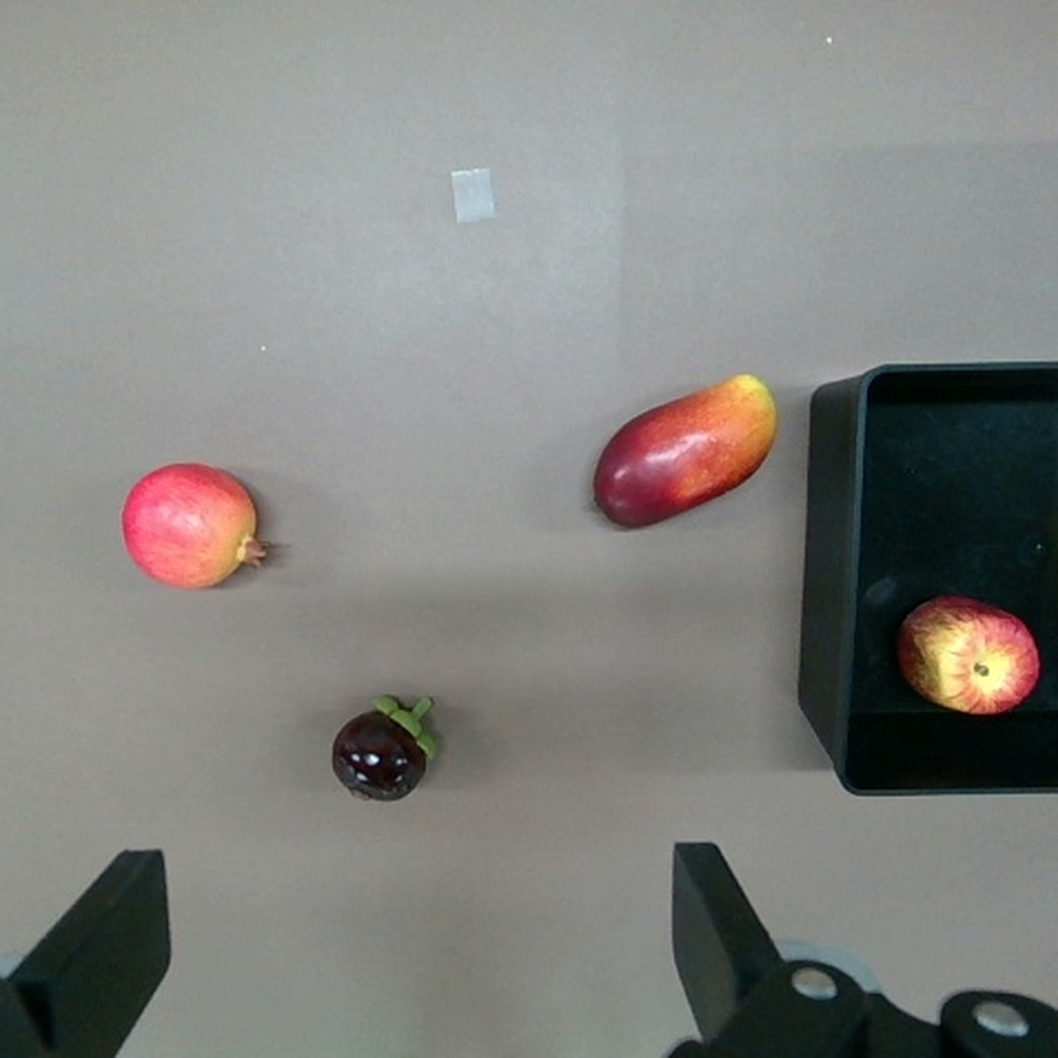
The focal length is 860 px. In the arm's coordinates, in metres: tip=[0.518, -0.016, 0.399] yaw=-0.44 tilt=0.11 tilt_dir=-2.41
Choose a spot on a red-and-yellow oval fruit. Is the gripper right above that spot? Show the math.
Red-and-yellow oval fruit: pixel (690, 449)
Spot straight below the gripper: (488, 522)
Offset right in the picture ~ 0.118 m
Offset up in the picture ~ 0.050 m
Picture right, in the arm's axes = (cos(yaw), sin(yaw)) = (cos(-0.44), sin(-0.44)) = (0.905, -0.426)
Picture up, in the arm's axes = (-sin(yaw), cos(yaw)) = (0.426, 0.905)
Move = offset right * picture right + offset up * picture up = 0.118 * (0.905, -0.426) + 0.050 * (0.426, 0.905) = (0.128, -0.005) m
New position = tip + move = (0.518, -0.016) + (0.128, -0.005) = (0.646, -0.021) m
Distance to move = sqrt(0.128**2 + (-0.005)**2) = 0.128 m
Lined up (within 0.02 m)? 0.128 >= 0.02, so no
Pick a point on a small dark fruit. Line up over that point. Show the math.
Small dark fruit: pixel (380, 755)
Spot straight below the gripper: (488, 522)
Offset right in the picture ~ -0.069 m
Offset up in the picture ~ -0.136 m
Picture right, in the arm's axes = (cos(yaw), sin(yaw)) = (cos(-0.44), sin(-0.44)) = (0.905, -0.426)
Picture up, in the arm's axes = (-sin(yaw), cos(yaw)) = (0.426, 0.905)
Move = offset right * picture right + offset up * picture up = -0.069 * (0.905, -0.426) + (-0.136) * (0.426, 0.905) = (-0.120, -0.094) m
New position = tip + move = (0.518, -0.016) + (-0.120, -0.094) = (0.398, -0.110) m
Distance to move = sqrt((-0.120)**2 + (-0.094)**2) = 0.152 m
Already lined up (within 0.02 m)? 0.152 >= 0.02, so no
